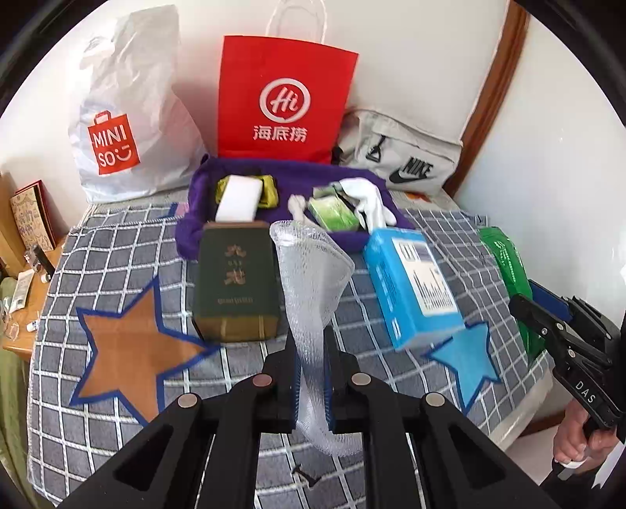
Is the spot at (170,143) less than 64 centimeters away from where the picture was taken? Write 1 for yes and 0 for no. 1
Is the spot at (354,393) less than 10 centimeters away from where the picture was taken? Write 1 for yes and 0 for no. 1
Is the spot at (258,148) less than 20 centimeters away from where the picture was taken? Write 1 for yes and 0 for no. 0
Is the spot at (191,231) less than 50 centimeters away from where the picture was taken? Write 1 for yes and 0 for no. 1
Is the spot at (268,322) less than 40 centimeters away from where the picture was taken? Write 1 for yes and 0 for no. 1
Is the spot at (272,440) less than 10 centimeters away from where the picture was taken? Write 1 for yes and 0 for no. 0
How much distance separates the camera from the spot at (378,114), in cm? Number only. 39.7
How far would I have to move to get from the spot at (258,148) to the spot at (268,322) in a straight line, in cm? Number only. 33.4
